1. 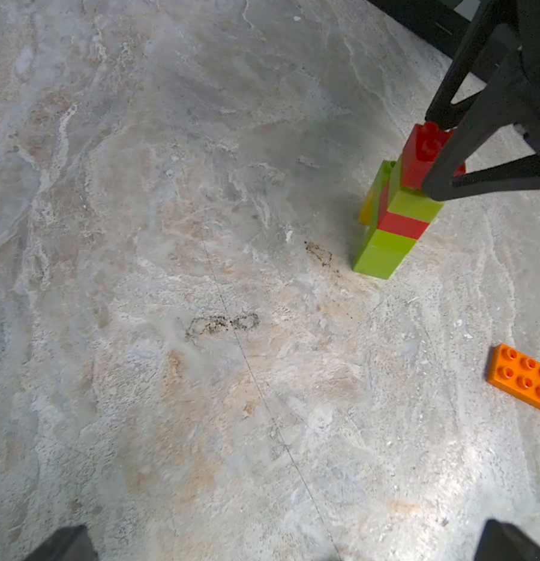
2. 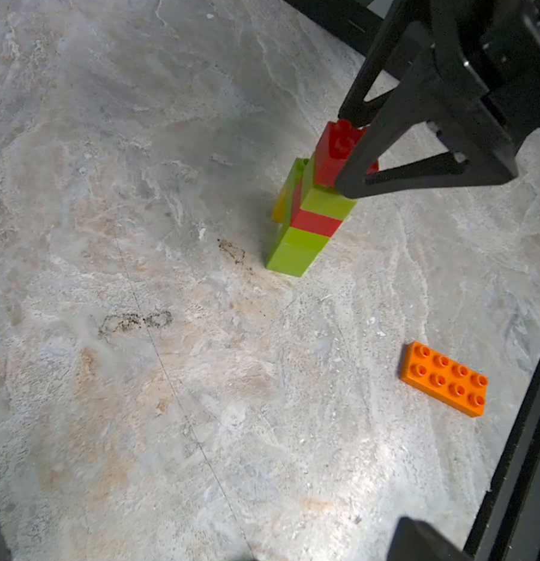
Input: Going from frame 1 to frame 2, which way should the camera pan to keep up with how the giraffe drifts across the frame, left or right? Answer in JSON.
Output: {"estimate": "left"}
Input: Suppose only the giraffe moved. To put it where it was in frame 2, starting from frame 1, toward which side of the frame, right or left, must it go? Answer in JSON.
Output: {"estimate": "left"}
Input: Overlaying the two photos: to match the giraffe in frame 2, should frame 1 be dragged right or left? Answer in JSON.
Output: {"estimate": "left"}
